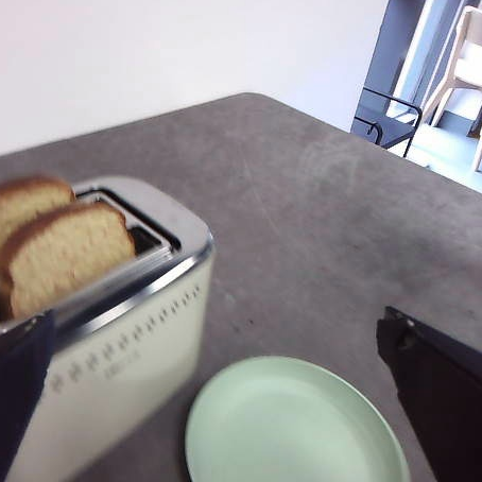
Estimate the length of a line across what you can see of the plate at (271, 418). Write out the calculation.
Actual size: about 19.7 cm
Edge pixels: (188, 419), (383, 419)
Apparent size = 383 - 188 = 195 px
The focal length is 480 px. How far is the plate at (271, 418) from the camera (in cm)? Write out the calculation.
Depth = focal length * actual size / apparent size = 480 * 19.7 / 195 = 48.5 cm
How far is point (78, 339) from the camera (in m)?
0.321
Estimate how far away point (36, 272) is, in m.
0.333
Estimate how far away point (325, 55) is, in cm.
148.9
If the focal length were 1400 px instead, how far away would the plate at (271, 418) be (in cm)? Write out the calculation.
Depth = focal length * actual size / apparent size = 1400 * 19.7 / 195 = 141.4 cm
